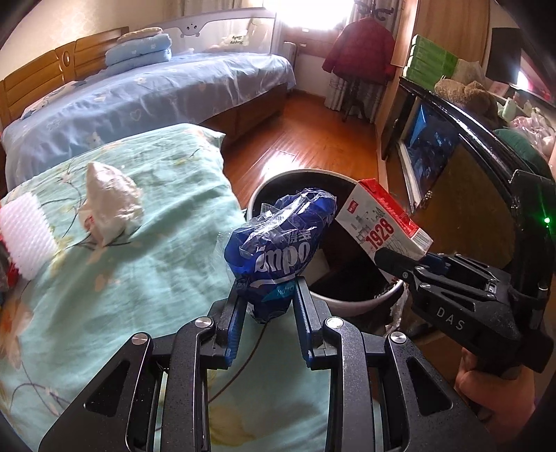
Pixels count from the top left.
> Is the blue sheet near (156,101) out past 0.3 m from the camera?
yes
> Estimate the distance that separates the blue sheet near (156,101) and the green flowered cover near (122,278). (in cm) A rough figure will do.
59
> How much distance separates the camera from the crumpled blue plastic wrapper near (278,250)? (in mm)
104
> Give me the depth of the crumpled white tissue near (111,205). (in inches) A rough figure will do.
6
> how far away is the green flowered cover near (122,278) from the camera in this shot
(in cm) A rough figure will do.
14
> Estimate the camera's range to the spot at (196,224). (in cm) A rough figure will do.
18
